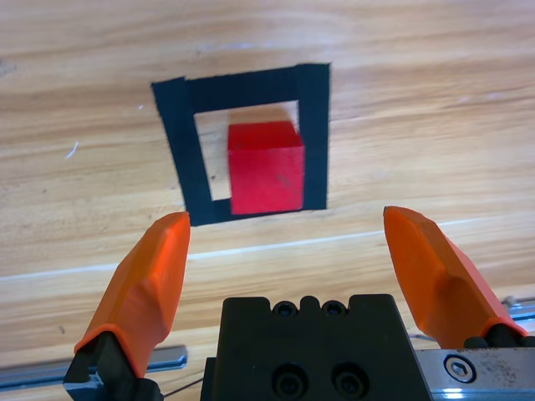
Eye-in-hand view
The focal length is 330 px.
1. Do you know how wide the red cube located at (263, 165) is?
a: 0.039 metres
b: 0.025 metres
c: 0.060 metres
a
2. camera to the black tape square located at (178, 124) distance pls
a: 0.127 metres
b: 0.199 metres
b
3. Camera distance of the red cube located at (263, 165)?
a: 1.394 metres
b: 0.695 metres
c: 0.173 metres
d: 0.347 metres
c
